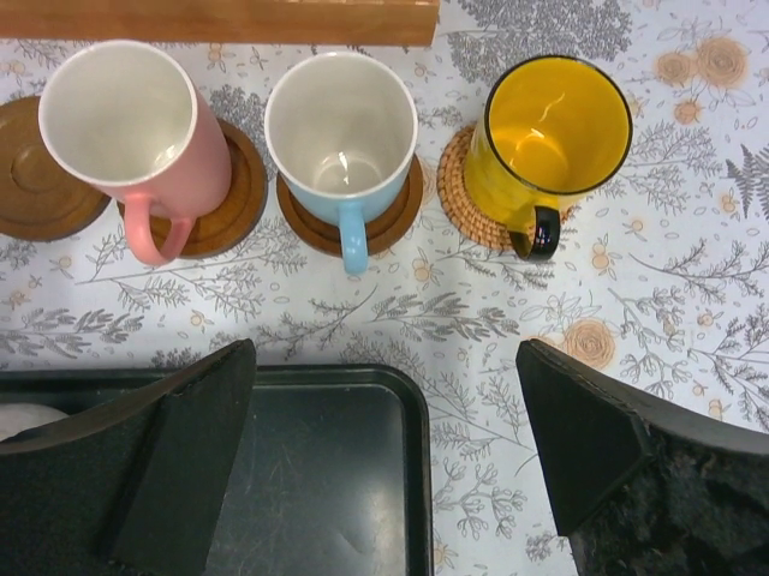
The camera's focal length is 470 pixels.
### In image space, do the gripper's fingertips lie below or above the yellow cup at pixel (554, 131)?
below

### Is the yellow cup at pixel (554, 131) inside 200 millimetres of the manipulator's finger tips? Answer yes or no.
no

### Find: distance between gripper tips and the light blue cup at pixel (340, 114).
approx. 207 millimetres

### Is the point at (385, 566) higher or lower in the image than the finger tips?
lower

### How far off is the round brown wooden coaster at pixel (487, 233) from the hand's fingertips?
approx. 227 millimetres

